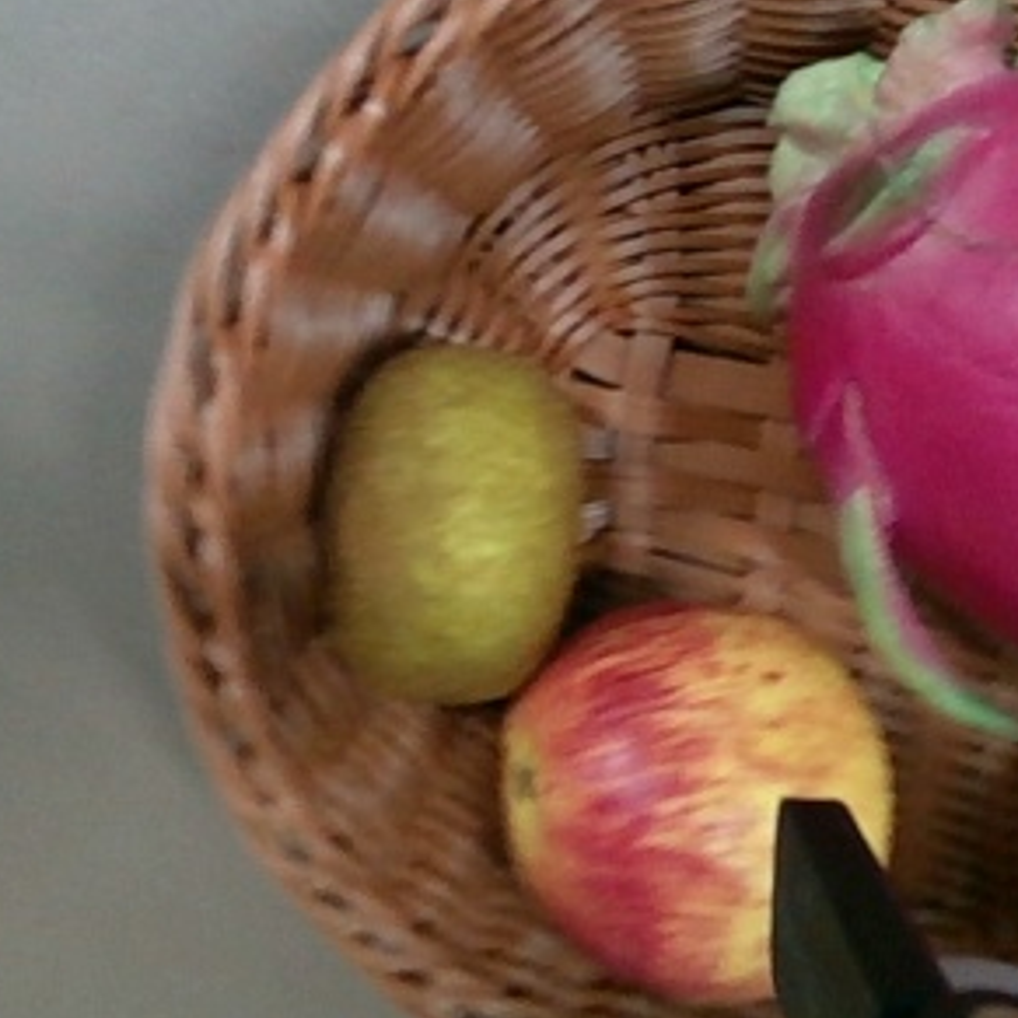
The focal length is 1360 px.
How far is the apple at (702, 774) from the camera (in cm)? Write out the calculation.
True span ≈ 6.9 cm
Opposite edges: (568, 933), (815, 642)
Span in pixels = sqrt((815 - 568)^2 + (933 - 642)^2) = 382 px
Depth = focal length * true span / span in pixels = 1360 * 6.9 / 382 = 24.6 cm
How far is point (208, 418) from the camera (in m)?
0.24
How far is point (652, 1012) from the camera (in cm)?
26.8
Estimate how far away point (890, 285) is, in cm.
21.5
